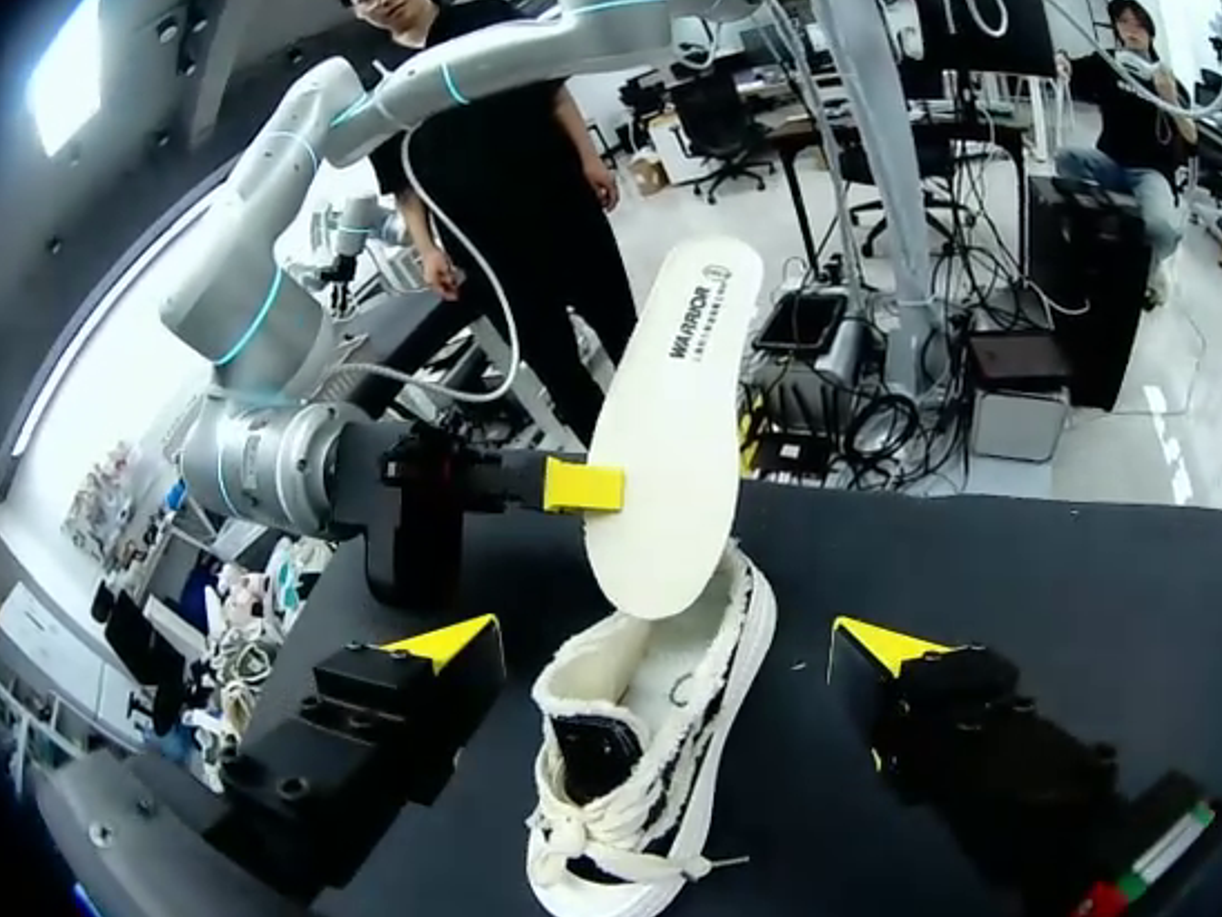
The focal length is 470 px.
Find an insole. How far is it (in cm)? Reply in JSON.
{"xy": [667, 427], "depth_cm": 24.4}
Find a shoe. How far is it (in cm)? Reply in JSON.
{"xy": [636, 695], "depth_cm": 27.7}
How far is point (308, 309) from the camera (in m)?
0.290
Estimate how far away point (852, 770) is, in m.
0.206
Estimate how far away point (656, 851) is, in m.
0.176
